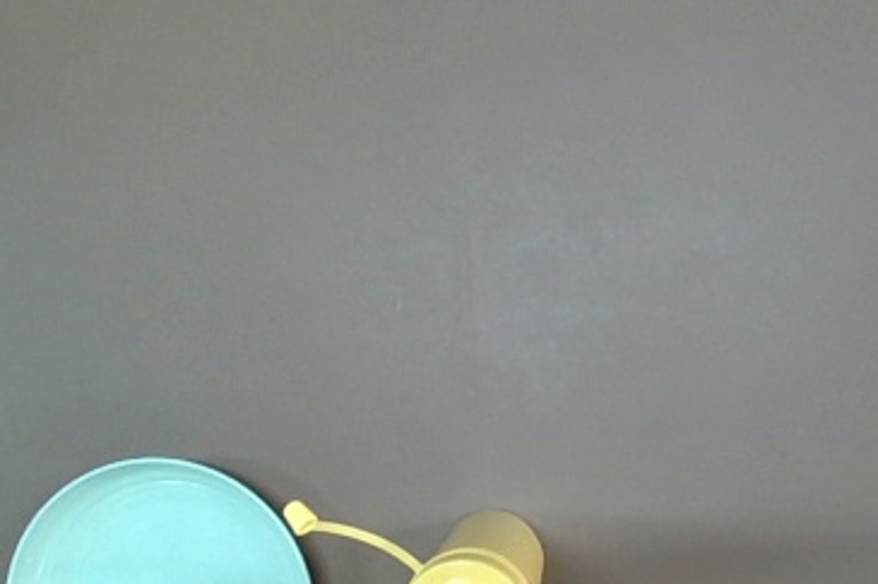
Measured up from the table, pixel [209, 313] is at 0.0 cm.
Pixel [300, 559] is 2.2 cm above the table.
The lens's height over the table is 58.6 cm.
